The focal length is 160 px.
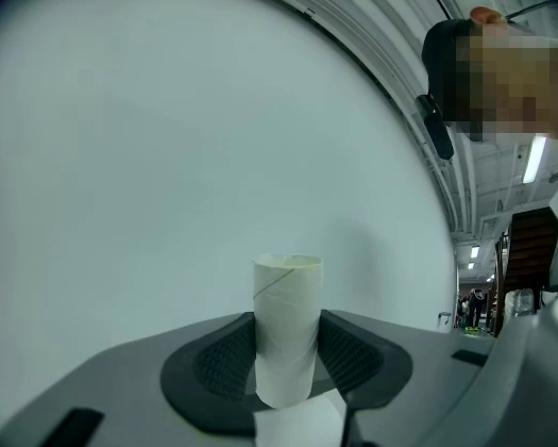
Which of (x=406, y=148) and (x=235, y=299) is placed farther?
(x=406, y=148)

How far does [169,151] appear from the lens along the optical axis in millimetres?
170

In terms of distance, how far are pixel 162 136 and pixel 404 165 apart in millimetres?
923

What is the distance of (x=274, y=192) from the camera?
0.781 feet

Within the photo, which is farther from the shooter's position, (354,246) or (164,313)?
(354,246)

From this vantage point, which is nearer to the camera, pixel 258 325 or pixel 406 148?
pixel 258 325

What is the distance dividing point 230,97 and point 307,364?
13.73 inches

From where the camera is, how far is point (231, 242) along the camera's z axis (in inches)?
7.51

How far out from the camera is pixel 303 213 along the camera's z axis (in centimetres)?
25.8

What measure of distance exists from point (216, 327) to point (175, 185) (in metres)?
0.167

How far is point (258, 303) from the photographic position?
8.1cm

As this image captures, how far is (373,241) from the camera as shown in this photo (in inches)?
14.17

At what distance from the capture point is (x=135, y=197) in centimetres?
14.3

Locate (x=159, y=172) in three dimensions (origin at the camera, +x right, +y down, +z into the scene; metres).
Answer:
(-0.138, -0.061, 0.161)

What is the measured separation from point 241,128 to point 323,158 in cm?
17.1

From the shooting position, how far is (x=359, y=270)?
312mm

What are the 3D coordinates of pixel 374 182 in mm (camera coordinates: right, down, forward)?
(274, -122, 418)

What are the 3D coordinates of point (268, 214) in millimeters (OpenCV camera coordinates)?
(-15, -13, 225)

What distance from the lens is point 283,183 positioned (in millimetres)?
249

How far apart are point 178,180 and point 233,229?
89 mm

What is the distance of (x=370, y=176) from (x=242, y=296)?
0.440 meters

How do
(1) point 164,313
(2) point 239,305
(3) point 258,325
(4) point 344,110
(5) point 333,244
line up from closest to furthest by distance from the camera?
(3) point 258,325 < (1) point 164,313 < (2) point 239,305 < (5) point 333,244 < (4) point 344,110

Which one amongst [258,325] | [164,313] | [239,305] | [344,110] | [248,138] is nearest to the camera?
[258,325]
